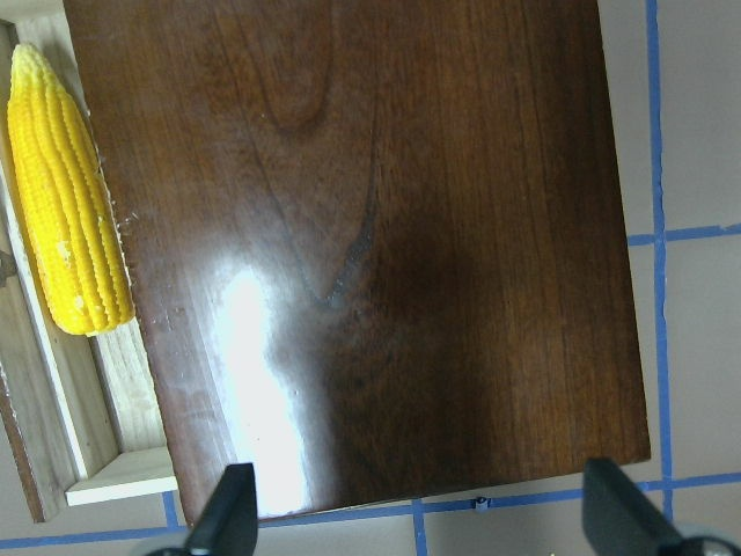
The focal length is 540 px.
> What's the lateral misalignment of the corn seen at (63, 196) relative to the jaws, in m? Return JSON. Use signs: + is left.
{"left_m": 0.200}
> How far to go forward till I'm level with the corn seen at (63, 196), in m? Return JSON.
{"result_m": 0.171}
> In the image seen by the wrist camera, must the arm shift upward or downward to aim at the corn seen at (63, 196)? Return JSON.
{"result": "up"}
